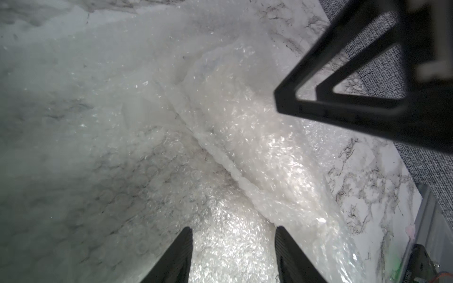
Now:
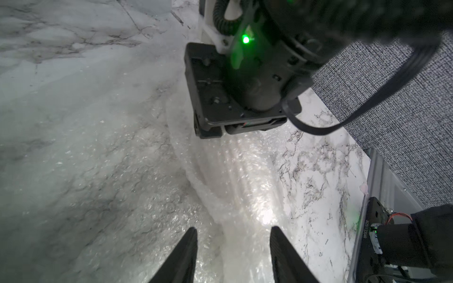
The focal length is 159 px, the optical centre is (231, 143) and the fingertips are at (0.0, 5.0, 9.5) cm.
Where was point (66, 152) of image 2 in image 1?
[104, 121]
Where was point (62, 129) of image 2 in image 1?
[104, 94]
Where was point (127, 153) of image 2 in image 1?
[166, 137]
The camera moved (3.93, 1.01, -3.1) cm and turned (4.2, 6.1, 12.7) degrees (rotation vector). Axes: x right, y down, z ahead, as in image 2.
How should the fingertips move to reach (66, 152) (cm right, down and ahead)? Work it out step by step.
Same point in image 1: (104, 121)
Lens distortion: small, but non-square pixels can throw off triangulation
Depth by eye: about 15.8 cm
Right of the camera = (x - centre x) * depth / focal length = (66 - 231) * 15.8 / 159 = -16.4 cm
Down from the camera = (y - centre y) * depth / focal length = (152 - 143) * 15.8 / 159 = 0.9 cm
Offset = (right, down, depth) - fingertips = (-16.4, 0.9, 15.8) - (0.0, 5.0, 9.5) = (-16.4, -4.1, 6.3) cm
If I closed now, would that point be between the fingertips? no
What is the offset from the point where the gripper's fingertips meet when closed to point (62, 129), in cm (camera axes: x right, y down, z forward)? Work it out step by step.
Same point in image 1: (104, 94)
Lens distortion: small
With the camera's turn undone = (104, 94) rotated by (-4.2, -6.1, -12.7) degrees = (68, 135)
Disparity in x = 68 - 62 = 6 px, too small to triangulate
Depth by eye: about 16.4 cm
Right of the camera: about -17.6 cm
Down from the camera: about -1.4 cm
Offset = (right, down, depth) - fingertips = (-17.6, -1.4, 16.4) - (0.0, 5.0, 9.5) = (-17.6, -6.4, 6.9) cm
If I closed now, would that point be between the fingertips? no
